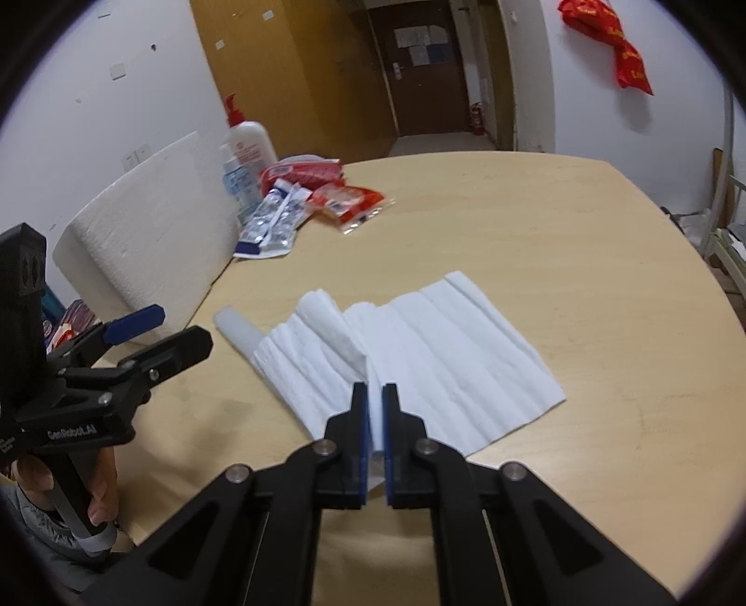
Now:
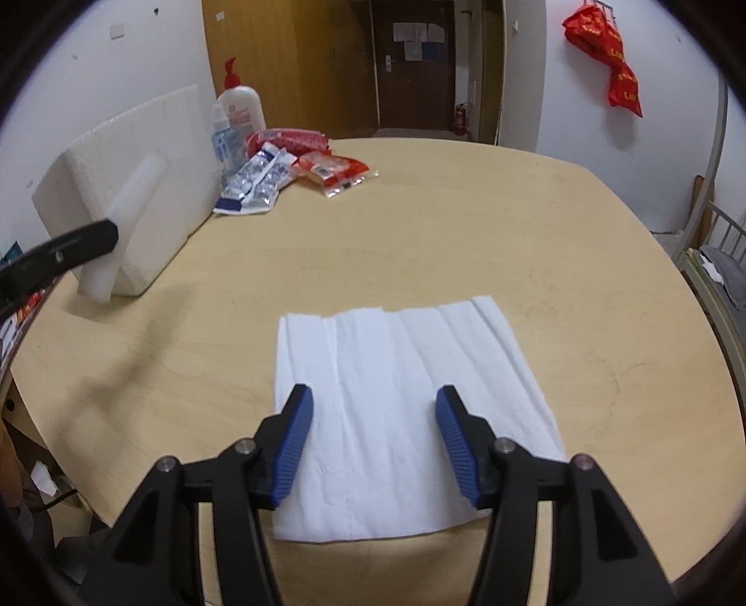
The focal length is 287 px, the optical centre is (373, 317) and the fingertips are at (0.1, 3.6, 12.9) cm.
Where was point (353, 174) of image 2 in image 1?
[368, 205]
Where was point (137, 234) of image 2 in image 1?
[159, 289]
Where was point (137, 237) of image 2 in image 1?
[159, 292]
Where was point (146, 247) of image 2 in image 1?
[169, 301]
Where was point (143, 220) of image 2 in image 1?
[162, 275]
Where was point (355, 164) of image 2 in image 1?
[369, 195]
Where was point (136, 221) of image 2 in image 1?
[155, 278]
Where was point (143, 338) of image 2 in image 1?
[176, 393]
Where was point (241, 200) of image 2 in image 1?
[259, 243]
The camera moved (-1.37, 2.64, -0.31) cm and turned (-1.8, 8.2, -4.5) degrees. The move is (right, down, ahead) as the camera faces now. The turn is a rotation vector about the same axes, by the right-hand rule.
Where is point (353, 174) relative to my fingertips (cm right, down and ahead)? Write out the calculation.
In image 1: (368, 205)
Lens distortion: too large to triangulate
Depth by eye ≈ 29.1 cm
Right of the camera ≈ -2.3 cm
Down from the camera ≈ -16.0 cm
From the fingertips = (right, down, depth) − fingertips = (-2.3, -16.0, 29.1) − (0.1, 3.6, 12.9) = (-2.4, -19.6, 16.2) cm
Would the fingertips close on that exact spot? no
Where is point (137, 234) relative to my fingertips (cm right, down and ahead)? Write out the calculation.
In image 1: (159, 289)
Lens distortion: too large to triangulate
Depth by eye ≈ 18.3 cm
Right of the camera ≈ -21.2 cm
Down from the camera ≈ -7.4 cm
From the fingertips = (right, down, depth) − fingertips = (-21.2, -7.4, 18.3) − (0.1, 3.6, 12.9) = (-21.3, -11.0, 5.4) cm
Would the fingertips close on that exact spot? no
